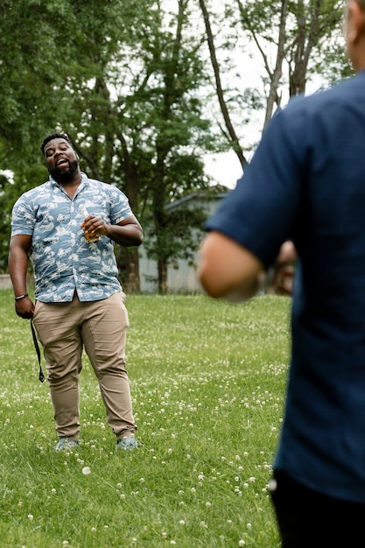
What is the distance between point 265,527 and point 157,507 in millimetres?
799

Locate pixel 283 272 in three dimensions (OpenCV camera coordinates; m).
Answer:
(0.22, 0.00, 1.95)

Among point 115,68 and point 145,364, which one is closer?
point 145,364

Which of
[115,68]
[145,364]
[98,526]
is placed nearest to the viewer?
[98,526]

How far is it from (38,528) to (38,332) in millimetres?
2052

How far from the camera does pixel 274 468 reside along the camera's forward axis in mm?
2086

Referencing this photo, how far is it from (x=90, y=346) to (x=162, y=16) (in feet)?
105

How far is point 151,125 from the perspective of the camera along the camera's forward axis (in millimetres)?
37250

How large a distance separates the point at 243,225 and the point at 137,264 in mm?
38955

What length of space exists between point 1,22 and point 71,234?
1907cm

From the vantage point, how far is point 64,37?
25734 millimetres

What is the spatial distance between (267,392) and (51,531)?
4.84 metres

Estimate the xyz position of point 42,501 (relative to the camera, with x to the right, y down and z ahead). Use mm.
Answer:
(-863, 1400, 5426)

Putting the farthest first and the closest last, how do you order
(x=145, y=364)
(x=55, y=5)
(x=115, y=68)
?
(x=115, y=68), (x=55, y=5), (x=145, y=364)

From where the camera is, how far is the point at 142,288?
5047 cm

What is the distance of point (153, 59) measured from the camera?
1532 inches

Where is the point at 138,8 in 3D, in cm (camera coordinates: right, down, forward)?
(-130, -791, 2620)

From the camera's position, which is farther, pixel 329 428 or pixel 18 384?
pixel 18 384

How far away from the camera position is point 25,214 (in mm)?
6594

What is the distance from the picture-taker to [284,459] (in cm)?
204

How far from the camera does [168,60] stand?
38688 millimetres

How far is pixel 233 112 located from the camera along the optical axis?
39.9 meters

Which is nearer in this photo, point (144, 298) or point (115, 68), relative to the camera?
point (144, 298)
